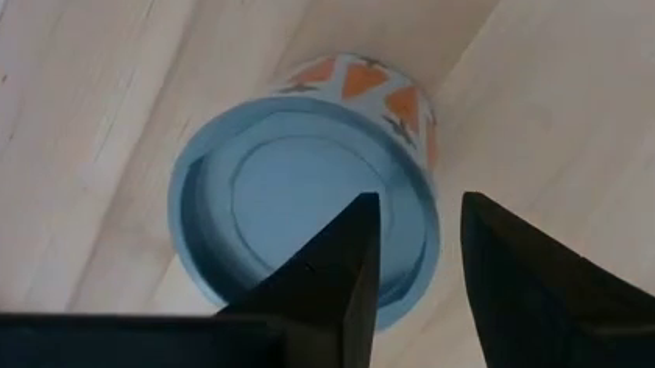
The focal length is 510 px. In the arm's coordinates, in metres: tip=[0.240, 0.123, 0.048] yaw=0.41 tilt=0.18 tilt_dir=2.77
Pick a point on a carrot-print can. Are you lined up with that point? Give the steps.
Carrot-print can: pixel (304, 220)
Where the gripper would land: (418, 207)
Error right in the picture: about -0.028 m
Error up in the picture: about -0.006 m
Picture right, in the arm's axes = (cos(yaw), sin(yaw)) = (cos(0.41), sin(0.41)) = (0.917, 0.399)
Picture up, in the arm's axes = (-sin(yaw), cos(yaw)) = (-0.399, 0.917)
Move = error right * picture right + error up * picture up = -0.028 * (0.917, 0.399) + (-0.006) * (-0.399, 0.917) = (-0.023, -0.017) m
Goal = tip + move = (0.240, 0.123) + (-0.023, -0.017) = (0.217, 0.106) m
Length of the move = sqrt((-0.023)^2 + (-0.017)^2) = 0.029 m
Lined up (within 0.02 m)? 0.029 >= 0.02, so no
